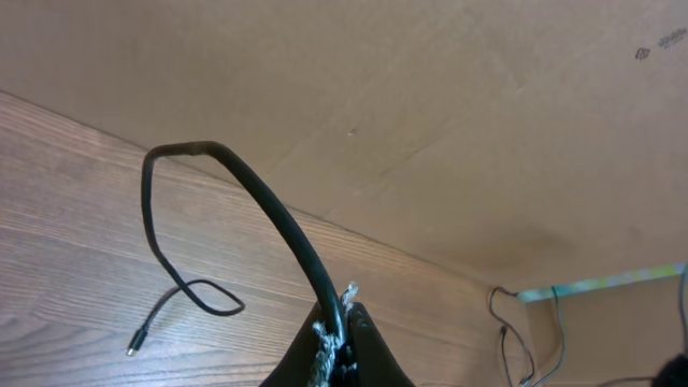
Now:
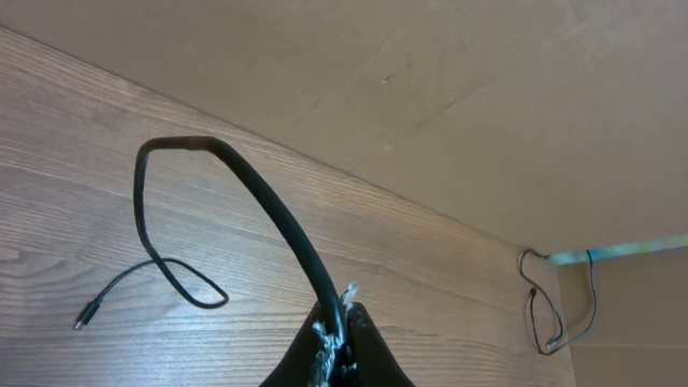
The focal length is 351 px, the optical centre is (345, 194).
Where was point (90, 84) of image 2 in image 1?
[59, 134]
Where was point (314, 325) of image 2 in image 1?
on the gripper
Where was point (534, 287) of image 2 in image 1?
[505, 325]
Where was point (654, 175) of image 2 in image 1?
[601, 216]
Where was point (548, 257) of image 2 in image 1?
[517, 294]
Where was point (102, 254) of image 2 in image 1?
[60, 309]
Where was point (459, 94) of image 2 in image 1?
[420, 144]
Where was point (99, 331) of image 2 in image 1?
out of view
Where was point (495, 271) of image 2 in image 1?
[465, 311]
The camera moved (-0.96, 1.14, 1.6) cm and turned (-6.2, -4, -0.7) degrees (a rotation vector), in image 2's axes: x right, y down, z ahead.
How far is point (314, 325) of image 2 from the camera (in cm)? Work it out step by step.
Match in image 1: it moves with the camera, so can't triangulate
Depth ≈ 7.5 cm
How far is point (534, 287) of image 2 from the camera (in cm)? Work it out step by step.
Match in image 1: (505, 325)
Lens distortion: small
Without the rotation = (505, 325) rotated by (6.2, 4, 0.7) degrees = (528, 289)
Disparity in x = 528 − 534 = -6 px, too small to triangulate
Depth ≈ 90.7 cm
